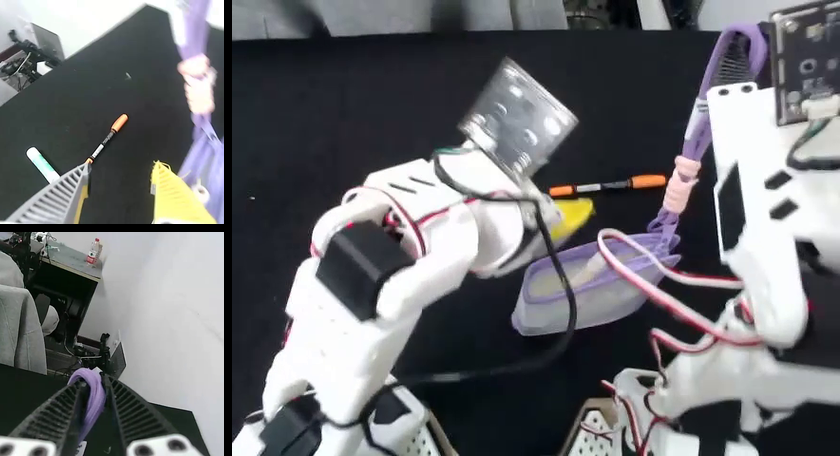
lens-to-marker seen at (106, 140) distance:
0.400 meters.
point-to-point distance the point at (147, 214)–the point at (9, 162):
0.268 meters.
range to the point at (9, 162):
0.402 meters.
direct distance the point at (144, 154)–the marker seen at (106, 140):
0.072 meters.
